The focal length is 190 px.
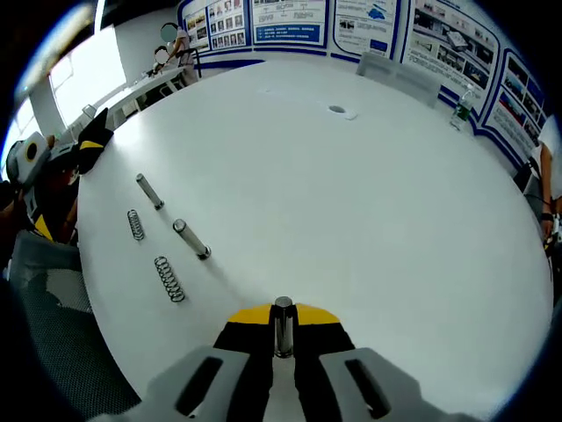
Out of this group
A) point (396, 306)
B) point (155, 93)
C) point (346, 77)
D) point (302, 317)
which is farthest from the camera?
point (155, 93)

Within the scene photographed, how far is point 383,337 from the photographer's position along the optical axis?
0.422ft

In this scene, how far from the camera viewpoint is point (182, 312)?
0.468 feet

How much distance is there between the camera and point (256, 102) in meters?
0.39

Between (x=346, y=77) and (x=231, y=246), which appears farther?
(x=346, y=77)

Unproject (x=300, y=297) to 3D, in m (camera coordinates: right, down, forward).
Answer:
(0.015, 0.072, 0.155)

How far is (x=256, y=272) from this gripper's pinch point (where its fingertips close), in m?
0.05

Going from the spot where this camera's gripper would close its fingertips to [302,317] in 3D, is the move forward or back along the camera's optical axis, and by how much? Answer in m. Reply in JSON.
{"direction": "back", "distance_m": 0.043}

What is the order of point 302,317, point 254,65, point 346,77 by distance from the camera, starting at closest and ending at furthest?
point 302,317 → point 346,77 → point 254,65

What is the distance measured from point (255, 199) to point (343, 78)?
2.360 feet

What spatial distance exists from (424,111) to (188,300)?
86.9cm

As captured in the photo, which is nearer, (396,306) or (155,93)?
(396,306)

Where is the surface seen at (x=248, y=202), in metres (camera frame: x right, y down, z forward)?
(-0.042, -0.017, 0.214)

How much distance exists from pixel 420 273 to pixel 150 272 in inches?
11.96

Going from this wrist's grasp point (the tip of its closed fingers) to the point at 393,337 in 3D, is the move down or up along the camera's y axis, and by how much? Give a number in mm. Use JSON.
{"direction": "down", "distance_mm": 53}

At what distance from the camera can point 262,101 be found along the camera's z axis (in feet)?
1.28

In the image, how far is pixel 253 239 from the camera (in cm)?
18.8

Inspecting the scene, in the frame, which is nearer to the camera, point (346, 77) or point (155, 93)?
point (346, 77)

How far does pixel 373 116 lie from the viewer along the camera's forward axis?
364mm

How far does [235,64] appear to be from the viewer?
2292 millimetres

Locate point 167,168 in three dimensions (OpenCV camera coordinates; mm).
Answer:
(-196, -82, 258)

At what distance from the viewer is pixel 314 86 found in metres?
0.47

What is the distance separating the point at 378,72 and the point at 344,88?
395mm

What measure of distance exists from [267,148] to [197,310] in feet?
0.79

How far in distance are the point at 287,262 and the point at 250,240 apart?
0.146 ft

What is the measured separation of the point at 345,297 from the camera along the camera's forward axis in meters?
0.15

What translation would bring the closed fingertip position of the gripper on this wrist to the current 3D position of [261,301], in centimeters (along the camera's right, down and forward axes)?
(-2.5, 1.4, 2.7)
